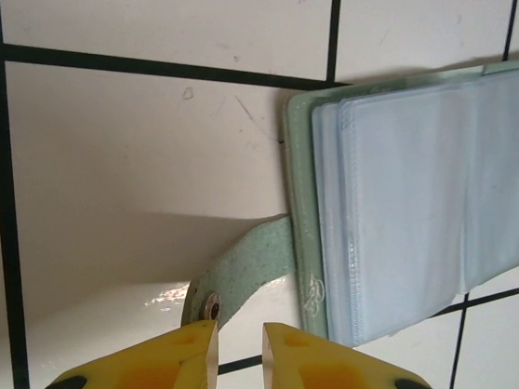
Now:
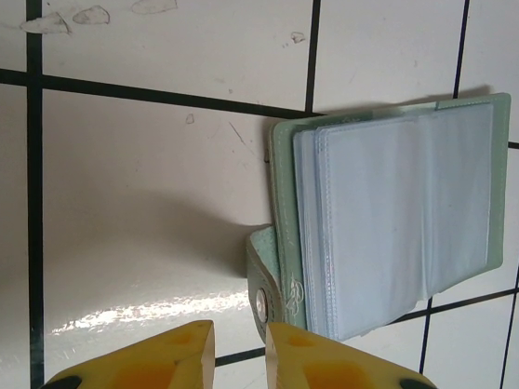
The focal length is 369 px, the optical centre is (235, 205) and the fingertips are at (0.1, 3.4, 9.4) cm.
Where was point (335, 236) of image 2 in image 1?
[361, 226]
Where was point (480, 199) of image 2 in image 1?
out of view
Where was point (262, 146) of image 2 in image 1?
[275, 124]
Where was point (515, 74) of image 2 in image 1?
out of view
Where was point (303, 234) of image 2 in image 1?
[324, 225]
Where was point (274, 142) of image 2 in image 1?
[290, 119]
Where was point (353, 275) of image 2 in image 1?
[382, 270]
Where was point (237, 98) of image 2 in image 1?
[245, 67]
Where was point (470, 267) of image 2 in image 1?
[515, 255]
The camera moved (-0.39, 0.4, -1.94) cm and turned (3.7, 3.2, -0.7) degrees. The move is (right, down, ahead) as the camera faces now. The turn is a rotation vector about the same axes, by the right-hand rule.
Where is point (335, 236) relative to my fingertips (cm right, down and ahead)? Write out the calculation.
Match in image 1: (361, 226)
Lens distortion: small
Corrected for the turn = (361, 226) rotated by (-3.7, -3.2, 0.7) degrees = (339, 251)
Shift in y = 251 − 236 = 15 px
Pixels from centre = 251 − 205 = 46 px
Depth = (focal length × move down − pixels from centre × move ahead) / shift = (369 × 0.4 − 46 × (-1.94)) / 15 = (147.6 − (-89.24)) / 15 = 236.84 / 15 = 15.8 cm
Right of the camera = (x − centre x) × depth / focal length = (335 − 235) × 15.8 / 369 = 4.3 cm
Down from the camera = (y − centre y) × depth / focal length = (236 − 205) × 15.8 / 369 = 1.3 cm
From the fingertips = (right, down, depth) − fingertips = (4.3, 1.3, 15.8) − (0.1, 3.4, 9.4) = (4.2, -2.1, 6.4) cm
Between the fingers? no
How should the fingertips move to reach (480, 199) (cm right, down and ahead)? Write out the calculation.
Match in image 1: out of view, so can't triangulate
Depth by eye ≈ 20.8 cm
Right of the camera ≈ 14.0 cm
Down from the camera ≈ -0.3 cm
From the fingertips = (right, down, depth) − fingertips = (14.0, -0.3, 20.8) − (0.1, 3.4, 9.4) = (13.9, -3.7, 11.4) cm
Between the fingers? no
